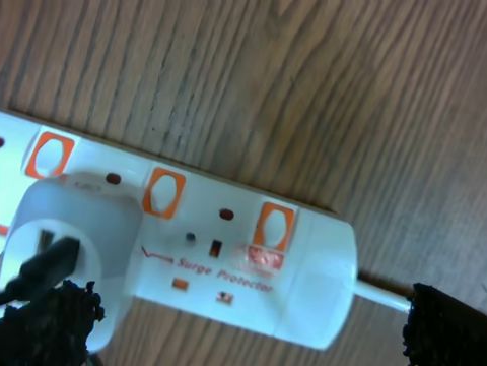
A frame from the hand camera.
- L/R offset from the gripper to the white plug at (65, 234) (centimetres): left: 6.8
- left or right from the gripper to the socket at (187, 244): left
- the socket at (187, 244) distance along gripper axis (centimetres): 5.5
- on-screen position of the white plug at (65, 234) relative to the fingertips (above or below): above
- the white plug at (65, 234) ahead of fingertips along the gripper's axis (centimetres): 2.6
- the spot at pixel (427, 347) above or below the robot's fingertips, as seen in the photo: below
